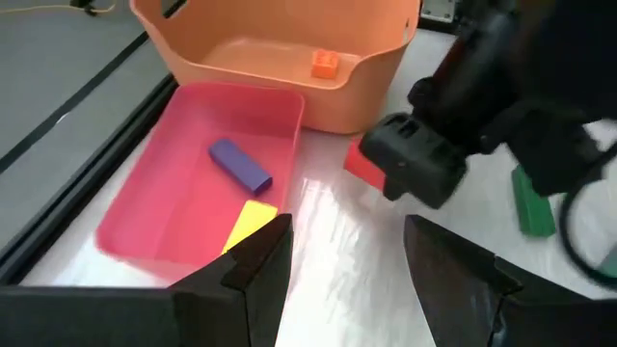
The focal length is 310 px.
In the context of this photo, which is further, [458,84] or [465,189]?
[465,189]

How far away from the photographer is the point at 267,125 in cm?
34.2

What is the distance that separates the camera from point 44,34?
191.6 centimetres

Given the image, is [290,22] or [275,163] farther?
[290,22]

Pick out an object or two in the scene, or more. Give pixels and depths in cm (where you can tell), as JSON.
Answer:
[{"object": "red block", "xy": [362, 167]}, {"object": "purple bar", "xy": [242, 164], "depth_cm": 31.2}, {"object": "yellow bar", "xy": [253, 221]}, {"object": "orange block", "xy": [325, 64], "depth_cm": 40.6}]

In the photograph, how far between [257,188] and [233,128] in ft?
0.297

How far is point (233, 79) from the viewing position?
1.009 ft

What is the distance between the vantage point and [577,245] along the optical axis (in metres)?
0.290

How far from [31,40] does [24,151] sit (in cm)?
95.7

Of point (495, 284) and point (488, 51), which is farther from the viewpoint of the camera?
point (488, 51)

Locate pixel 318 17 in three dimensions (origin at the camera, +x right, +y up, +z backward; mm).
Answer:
(10, 211, -412)

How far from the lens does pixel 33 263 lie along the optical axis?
0.265 m

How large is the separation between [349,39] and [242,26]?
153mm

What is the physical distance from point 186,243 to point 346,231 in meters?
0.146

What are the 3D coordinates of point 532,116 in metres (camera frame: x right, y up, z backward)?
(0.125, 0.034, -0.174)

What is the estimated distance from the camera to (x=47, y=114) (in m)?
1.529

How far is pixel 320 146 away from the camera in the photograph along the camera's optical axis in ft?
1.149

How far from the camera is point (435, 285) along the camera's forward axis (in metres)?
0.082
